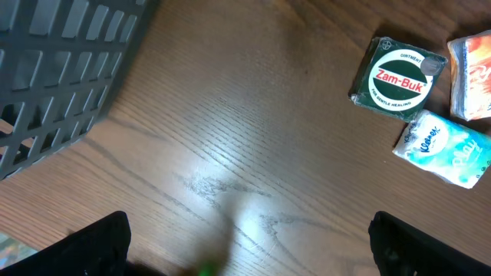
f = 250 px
**Question:** Relative to the gripper, how far over to the left or right is the dark green Zam-Buk tin located at (x=401, y=69)? No need to be exact.
**Answer:** Should be 14 cm right.

**Question:** How far left/right must the TCP travel to sit in line with the light blue packet located at (x=446, y=148)? No need to be exact.
**Answer:** Close to 19 cm right.

**Question:** How far ahead, along the approach direction, is the light blue packet located at (x=446, y=148) from the gripper fingers? No need to be exact.
**Answer:** Looks like 13 cm.

**Question:** how far ahead of the gripper tips is the dark green Zam-Buk tin located at (x=401, y=69) along its axis
No need to be exact.
**Answer:** Estimated 16 cm.

